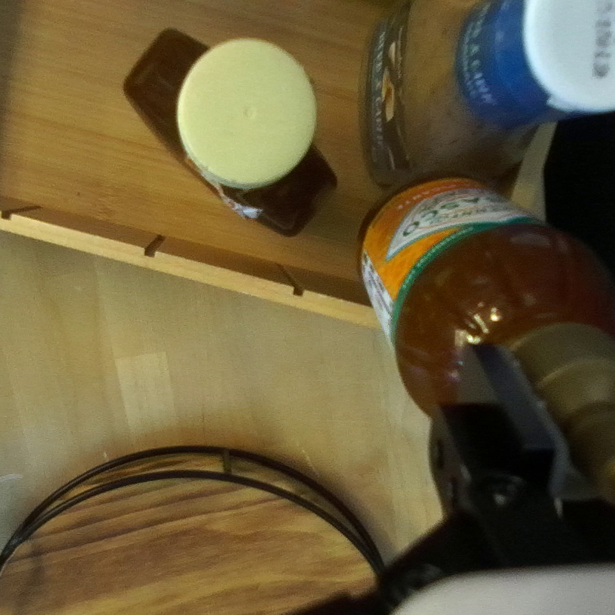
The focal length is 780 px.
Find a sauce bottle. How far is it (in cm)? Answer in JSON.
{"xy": [224, 98], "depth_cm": 19.3}
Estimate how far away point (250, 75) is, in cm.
19.2
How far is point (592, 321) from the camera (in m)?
0.172
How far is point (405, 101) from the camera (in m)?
0.289
